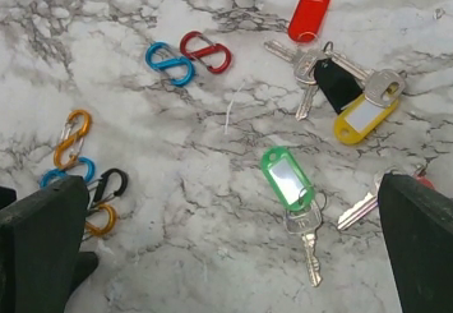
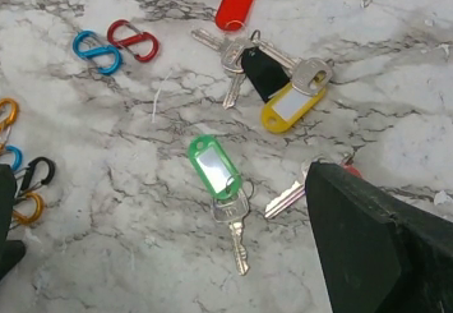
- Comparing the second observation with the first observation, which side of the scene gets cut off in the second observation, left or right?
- Left.
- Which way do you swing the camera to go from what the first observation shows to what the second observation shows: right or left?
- Right.
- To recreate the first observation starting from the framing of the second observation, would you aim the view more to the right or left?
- Left.
